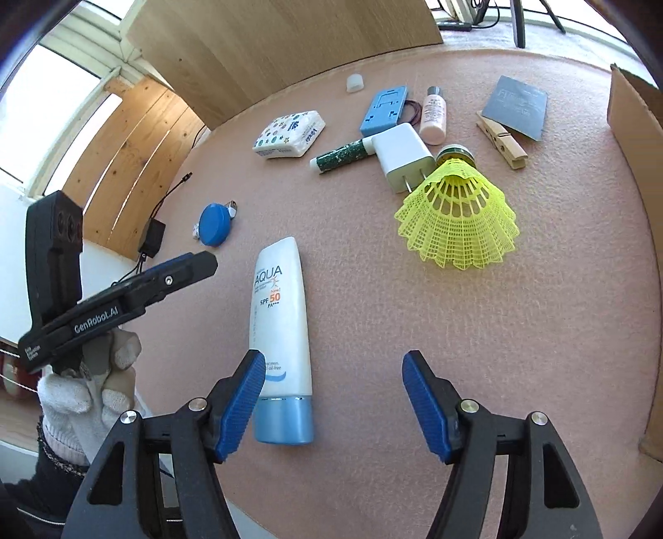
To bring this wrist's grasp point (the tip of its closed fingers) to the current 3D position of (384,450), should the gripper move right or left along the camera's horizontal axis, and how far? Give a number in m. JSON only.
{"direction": "right", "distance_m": 0.028}

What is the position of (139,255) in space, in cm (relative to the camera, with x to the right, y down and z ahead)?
(-46.1, -7.7, 47.9)

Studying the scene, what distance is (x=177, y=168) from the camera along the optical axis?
0.522 m

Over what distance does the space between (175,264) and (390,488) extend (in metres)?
0.196

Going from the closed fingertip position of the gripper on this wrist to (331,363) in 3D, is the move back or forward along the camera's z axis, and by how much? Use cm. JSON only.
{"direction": "forward", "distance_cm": 2.8}

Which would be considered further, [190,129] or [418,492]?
[190,129]

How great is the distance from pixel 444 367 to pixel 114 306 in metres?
0.188

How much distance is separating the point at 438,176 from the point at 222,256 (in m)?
0.230

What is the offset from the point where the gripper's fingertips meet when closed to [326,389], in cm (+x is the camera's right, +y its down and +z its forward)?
(-0.5, 2.8, 2.4)

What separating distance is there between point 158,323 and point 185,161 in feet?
1.467

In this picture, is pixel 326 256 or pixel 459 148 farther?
pixel 326 256

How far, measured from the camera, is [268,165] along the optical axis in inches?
10.75

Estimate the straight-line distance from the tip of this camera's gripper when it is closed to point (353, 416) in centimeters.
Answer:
4.3

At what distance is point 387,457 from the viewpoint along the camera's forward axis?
12.0 centimetres

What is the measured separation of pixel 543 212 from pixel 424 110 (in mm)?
123

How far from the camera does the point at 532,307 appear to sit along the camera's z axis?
105 mm

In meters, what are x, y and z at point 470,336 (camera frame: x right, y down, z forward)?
(0.073, 0.026, 0.120)

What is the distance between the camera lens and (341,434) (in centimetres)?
13.8

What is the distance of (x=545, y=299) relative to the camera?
102 mm

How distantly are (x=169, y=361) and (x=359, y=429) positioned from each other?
259mm

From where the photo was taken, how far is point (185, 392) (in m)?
0.231

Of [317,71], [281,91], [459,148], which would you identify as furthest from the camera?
[281,91]

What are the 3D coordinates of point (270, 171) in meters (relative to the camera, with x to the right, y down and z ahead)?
(-0.071, -0.132, 0.265)

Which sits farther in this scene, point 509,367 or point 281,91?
point 281,91

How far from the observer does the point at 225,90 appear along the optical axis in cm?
38.1

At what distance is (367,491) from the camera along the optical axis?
0.116 meters

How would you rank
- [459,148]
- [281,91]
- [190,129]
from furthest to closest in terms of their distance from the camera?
[190,129]
[281,91]
[459,148]
